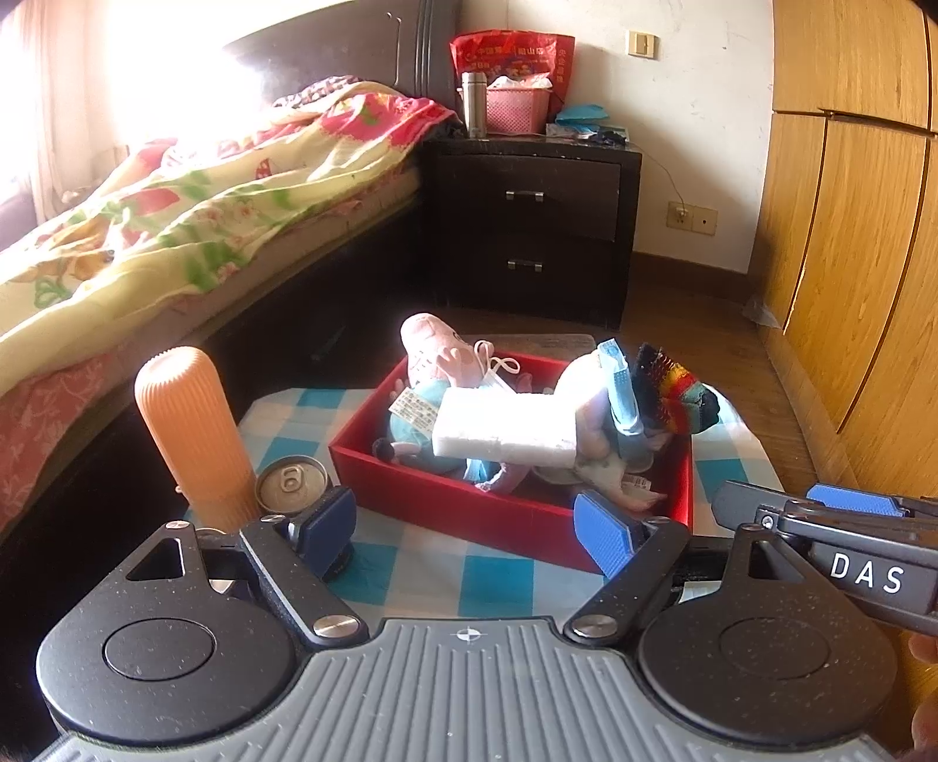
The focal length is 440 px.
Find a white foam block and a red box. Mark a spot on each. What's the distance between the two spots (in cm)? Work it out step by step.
White foam block: pixel (526, 429), depth: about 28.6 cm
Red box: pixel (529, 522), depth: about 29.4 cm
Gap in the image plane: about 6.5 cm
Depth gap = 29.4 - 28.6 = 0.8 cm
Distance = sqrt(gap in the image plane^2 + depth gap^2) = sqrt(6.5^2 + 0.8^2) = 6.5 cm
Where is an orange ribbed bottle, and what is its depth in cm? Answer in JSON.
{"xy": [177, 390], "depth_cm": 20.6}
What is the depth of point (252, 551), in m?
0.079
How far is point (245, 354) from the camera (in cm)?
57.5
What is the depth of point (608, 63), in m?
0.968
